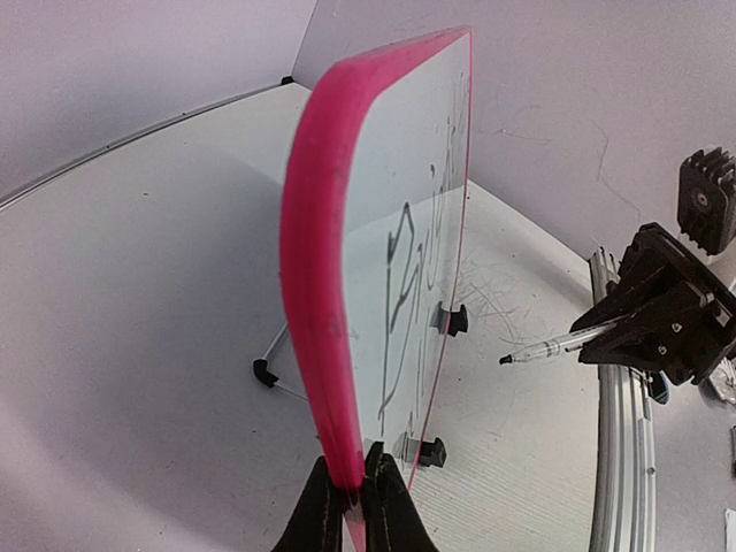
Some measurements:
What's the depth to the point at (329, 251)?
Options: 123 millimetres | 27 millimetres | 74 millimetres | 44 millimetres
44 millimetres
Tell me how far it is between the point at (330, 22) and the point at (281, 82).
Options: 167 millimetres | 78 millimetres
167 millimetres
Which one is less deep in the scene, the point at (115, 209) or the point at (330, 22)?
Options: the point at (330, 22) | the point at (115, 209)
the point at (115, 209)
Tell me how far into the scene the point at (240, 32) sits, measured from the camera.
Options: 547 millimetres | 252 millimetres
547 millimetres
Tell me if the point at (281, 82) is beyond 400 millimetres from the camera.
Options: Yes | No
Yes
